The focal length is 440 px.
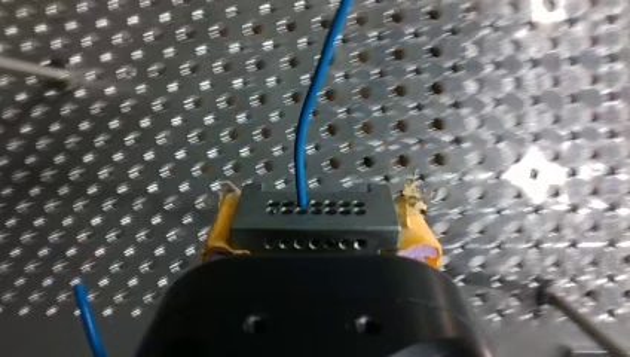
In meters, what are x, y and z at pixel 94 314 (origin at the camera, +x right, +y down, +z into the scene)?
(-0.142, 0.084, 0.289)

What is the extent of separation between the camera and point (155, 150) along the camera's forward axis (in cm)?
27.2

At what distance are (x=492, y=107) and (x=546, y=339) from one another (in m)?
0.136

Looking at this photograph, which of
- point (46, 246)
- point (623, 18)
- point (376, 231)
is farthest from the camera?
point (46, 246)

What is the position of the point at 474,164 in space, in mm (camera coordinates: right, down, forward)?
(90, -11, 250)

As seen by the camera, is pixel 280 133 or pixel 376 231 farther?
pixel 280 133

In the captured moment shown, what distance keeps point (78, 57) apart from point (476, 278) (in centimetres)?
27.1

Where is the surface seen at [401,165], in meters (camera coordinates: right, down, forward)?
(0.051, -0.010, 0.255)

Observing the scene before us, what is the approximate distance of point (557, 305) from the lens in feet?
0.782

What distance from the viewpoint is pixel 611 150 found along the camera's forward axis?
0.241 metres

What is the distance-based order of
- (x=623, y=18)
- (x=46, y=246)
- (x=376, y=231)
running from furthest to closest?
1. (x=46, y=246)
2. (x=623, y=18)
3. (x=376, y=231)

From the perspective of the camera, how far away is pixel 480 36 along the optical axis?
242 millimetres

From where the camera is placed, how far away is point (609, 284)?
248 millimetres

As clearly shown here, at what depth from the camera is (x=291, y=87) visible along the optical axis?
25.7cm

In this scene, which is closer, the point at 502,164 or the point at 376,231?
the point at 376,231

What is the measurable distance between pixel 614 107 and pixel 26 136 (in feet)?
1.129

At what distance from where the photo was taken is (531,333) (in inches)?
10.08

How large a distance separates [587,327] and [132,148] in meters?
0.262

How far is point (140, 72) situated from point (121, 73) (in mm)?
13

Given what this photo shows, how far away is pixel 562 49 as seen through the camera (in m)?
0.238

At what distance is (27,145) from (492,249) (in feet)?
0.952

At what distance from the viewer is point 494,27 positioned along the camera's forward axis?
241mm

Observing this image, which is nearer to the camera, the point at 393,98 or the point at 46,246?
the point at 393,98
